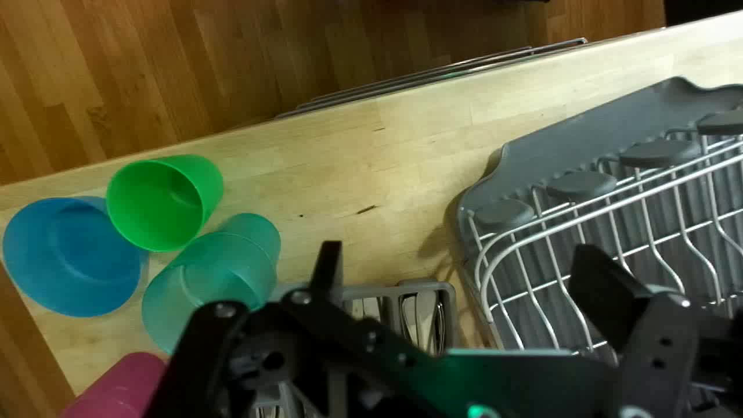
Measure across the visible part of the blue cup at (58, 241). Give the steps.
Physical size ~ 12.0 cm
Endpoints: (28, 204), (115, 309)
Size in the image = sqrt((115 - 28)**2 + (309 - 204)**2) = 136 px
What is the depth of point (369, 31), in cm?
120.1
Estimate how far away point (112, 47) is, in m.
1.195
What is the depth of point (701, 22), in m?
0.392
